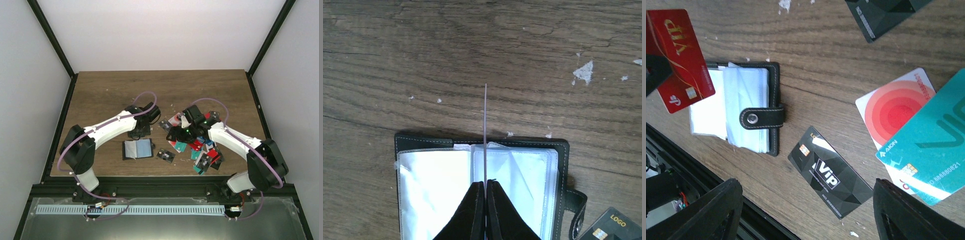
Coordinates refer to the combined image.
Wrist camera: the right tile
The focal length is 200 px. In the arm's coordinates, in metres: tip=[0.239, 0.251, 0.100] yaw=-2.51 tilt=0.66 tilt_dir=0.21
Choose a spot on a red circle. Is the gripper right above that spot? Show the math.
Red circle: at (896, 107)
Where the gripper would land: (866, 145)
Offset right in the picture: about 0.021 m
Offset up in the picture: about 0.033 m
Picture right, in the arm's axes = (cos(yaw), sin(yaw)) = (cos(-2.51), sin(-2.51)) = (-0.807, -0.590)
Picture up, in the arm's axes = (-sin(yaw), cos(yaw)) = (0.590, -0.807)
Move = offset right * picture right + offset up * picture up = 0.021 * (-0.807, -0.590) + 0.033 * (0.590, -0.807) = (0.003, -0.039) m
Goal = tip + move = (0.239, 0.251) + (0.003, -0.039) = (0.242, 0.212) m
Length of the move = sqrt(0.003^2 + (-0.039)^2) = 0.039 m
Lined up (within 0.02 m)? 0.039 >= 0.02, so no
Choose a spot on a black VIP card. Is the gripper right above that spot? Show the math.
Black VIP card: at (828, 177)
Where the gripper would land: (866, 145)
Offset right in the picture: about -0.037 m
Offset up in the picture: about -0.041 m
Picture right, in the arm's axes = (cos(yaw), sin(yaw)) = (cos(-2.51), sin(-2.51)) = (-0.807, -0.590)
Picture up, in the arm's axes = (-sin(yaw), cos(yaw)) = (0.590, -0.807)
Move = offset right * picture right + offset up * picture up = -0.037 * (-0.807, -0.590) + (-0.041) * (0.590, -0.807) = (0.006, 0.055) m
Goal = tip + move = (0.239, 0.251) + (0.006, 0.055) = (0.245, 0.306) m
Length of the move = sqrt(0.006^2 + 0.055^2) = 0.055 m
Lined up (within 0.02 m)? 0.055 >= 0.02, so no
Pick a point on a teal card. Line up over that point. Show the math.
Teal card: at (930, 150)
Where the gripper would land: (866, 145)
Offset right in the picture: about 0.046 m
Offset up in the picture: about 0.005 m (measured in the arm's xy plane; from this camera angle, the point appears below the landing spot)
Picture right, in the arm's axes = (cos(yaw), sin(yaw)) = (cos(-2.51), sin(-2.51)) = (-0.807, -0.590)
Picture up, in the arm's axes = (-sin(yaw), cos(yaw)) = (0.590, -0.807)
Move = offset right * picture right + offset up * picture up = 0.046 * (-0.807, -0.590) + 0.005 * (0.590, -0.807) = (-0.034, -0.031) m
Goal = tip + move = (0.239, 0.251) + (-0.034, -0.031) = (0.205, 0.220) m
Length of the move = sqrt((-0.034)^2 + (-0.031)^2) = 0.046 m
Lined up already (within 0.02 m)? 0.046 >= 0.02, so no
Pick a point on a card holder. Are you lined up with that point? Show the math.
Card holder: at (731, 107)
Where the gripper would land: (866, 145)
Offset right in the picture: about -0.164 m
Offset up in the picture: about 0.022 m
Picture right, in the arm's axes = (cos(yaw), sin(yaw)) = (cos(-2.51), sin(-2.51)) = (-0.807, -0.590)
Picture up, in the arm's axes = (-sin(yaw), cos(yaw)) = (0.590, -0.807)
Move = offset right * picture right + offset up * picture up = -0.164 * (-0.807, -0.590) + 0.022 * (0.590, -0.807) = (0.145, 0.079) m
Goal = tip + move = (0.239, 0.251) + (0.145, 0.079) = (0.384, 0.330) m
Length of the move = sqrt(0.145^2 + 0.079^2) = 0.165 m
Lined up (within 0.02 m)? 0.165 >= 0.02, so no
